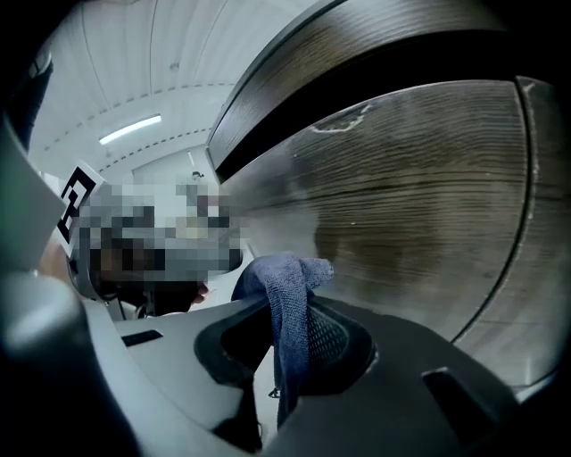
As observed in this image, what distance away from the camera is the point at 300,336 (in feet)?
0.258

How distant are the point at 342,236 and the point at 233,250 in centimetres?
10.2

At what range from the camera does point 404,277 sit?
0.095 m

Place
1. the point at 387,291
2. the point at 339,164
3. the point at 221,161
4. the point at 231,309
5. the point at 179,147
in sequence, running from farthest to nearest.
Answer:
1. the point at 179,147
2. the point at 221,161
3. the point at 387,291
4. the point at 339,164
5. the point at 231,309

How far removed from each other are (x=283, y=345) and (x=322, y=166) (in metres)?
0.142

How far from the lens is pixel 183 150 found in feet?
10.004

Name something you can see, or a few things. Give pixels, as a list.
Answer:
- wood-grain cabinet doors (419,197)

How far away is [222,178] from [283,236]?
17.3 cm

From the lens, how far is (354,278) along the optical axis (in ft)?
0.454

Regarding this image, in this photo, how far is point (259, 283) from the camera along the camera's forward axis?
0.102 m

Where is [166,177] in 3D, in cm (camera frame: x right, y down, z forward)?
(-330.3, -142.1, 288.5)

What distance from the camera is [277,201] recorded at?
16.1cm

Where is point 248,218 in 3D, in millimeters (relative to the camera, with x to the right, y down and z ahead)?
(-66, -18, 235)

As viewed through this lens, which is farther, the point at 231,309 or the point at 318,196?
the point at 318,196

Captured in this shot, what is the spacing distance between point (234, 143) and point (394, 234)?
0.680 feet

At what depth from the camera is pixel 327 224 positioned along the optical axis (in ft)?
0.423

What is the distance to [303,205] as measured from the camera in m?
0.137

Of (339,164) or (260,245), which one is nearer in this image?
(339,164)
